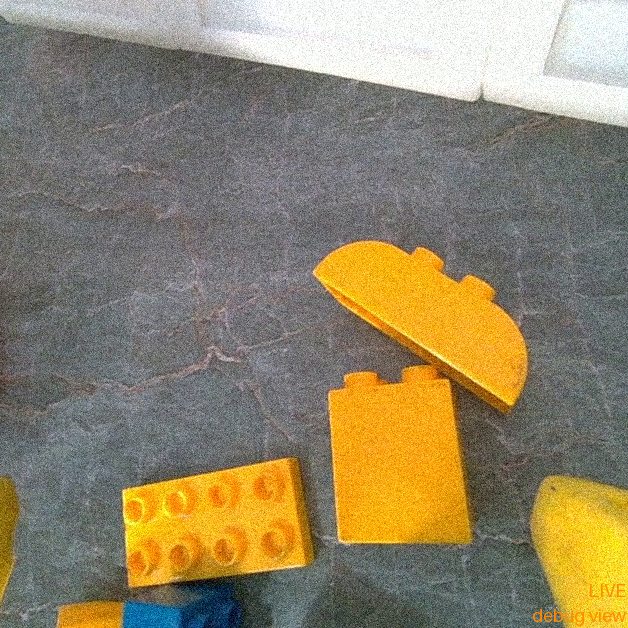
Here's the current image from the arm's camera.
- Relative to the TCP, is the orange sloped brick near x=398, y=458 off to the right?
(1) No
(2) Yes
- 2
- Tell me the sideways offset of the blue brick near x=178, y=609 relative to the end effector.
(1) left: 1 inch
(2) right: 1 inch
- 1
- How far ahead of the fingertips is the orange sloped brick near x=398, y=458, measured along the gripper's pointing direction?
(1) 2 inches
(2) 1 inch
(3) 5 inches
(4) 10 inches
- 2
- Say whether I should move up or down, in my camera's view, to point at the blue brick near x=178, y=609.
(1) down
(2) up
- 1
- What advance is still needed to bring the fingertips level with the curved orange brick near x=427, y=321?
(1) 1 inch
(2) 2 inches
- 2
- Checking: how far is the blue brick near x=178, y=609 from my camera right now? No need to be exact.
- 5 inches
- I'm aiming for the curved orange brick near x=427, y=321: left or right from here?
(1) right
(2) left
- 1
